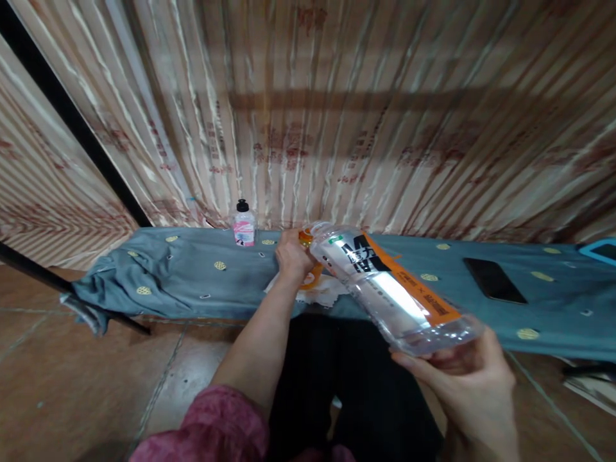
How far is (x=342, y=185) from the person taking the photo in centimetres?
98.8

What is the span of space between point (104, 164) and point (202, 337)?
0.865 m

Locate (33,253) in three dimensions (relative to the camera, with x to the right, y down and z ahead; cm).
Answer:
(-186.9, 20.1, 104.4)

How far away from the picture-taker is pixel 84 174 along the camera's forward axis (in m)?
0.912

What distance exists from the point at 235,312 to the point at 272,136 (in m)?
0.829

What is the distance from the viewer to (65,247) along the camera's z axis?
1.136 meters

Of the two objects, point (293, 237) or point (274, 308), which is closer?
point (274, 308)

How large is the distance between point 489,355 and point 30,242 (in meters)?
2.461

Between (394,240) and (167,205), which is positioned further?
(167,205)

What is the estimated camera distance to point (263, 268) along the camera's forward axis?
1.880 feet

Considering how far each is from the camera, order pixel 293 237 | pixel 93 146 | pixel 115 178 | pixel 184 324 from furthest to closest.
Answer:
1. pixel 184 324
2. pixel 115 178
3. pixel 93 146
4. pixel 293 237

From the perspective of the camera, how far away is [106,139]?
81.7 centimetres

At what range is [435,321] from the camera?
207 mm

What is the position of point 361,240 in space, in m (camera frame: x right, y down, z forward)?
(0.065, 0.017, 0.286)

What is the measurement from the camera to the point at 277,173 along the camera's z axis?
0.924 m

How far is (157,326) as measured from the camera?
0.736m

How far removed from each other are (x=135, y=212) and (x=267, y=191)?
0.581m

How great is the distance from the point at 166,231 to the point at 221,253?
24.5 cm

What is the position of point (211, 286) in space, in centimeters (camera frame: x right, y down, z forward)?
(-24.3, 18.7, 47.5)

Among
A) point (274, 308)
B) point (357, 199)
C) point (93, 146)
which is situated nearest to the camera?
point (274, 308)

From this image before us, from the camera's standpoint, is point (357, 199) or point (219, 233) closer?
point (219, 233)

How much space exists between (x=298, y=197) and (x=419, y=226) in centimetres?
66.1

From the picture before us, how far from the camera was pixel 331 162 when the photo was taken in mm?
905
